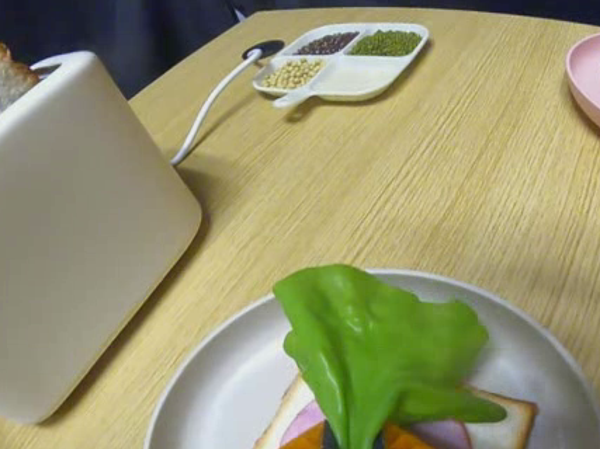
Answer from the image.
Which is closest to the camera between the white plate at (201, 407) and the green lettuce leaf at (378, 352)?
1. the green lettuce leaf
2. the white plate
1. the green lettuce leaf

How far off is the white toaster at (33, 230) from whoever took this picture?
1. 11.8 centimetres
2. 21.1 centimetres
2. 21.1 centimetres

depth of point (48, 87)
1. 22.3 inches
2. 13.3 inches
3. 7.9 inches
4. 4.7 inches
3. 7.9 inches

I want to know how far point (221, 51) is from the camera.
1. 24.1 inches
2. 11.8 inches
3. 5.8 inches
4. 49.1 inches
1. 24.1 inches

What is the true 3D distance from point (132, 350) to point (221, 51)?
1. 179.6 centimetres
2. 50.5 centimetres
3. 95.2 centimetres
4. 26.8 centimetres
2. 50.5 centimetres

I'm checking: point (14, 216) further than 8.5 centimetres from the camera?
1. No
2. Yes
2. Yes

